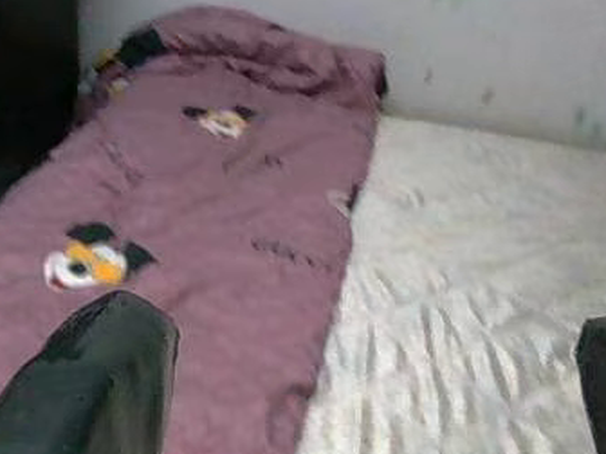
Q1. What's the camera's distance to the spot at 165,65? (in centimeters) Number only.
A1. 124.4

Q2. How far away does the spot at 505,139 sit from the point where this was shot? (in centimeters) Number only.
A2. 124.9

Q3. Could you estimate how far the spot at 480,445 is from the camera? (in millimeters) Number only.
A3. 595

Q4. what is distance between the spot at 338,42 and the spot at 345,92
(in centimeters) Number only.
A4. 13.3

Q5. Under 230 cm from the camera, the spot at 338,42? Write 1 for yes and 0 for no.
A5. 1

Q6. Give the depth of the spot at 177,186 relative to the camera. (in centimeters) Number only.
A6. 91.3

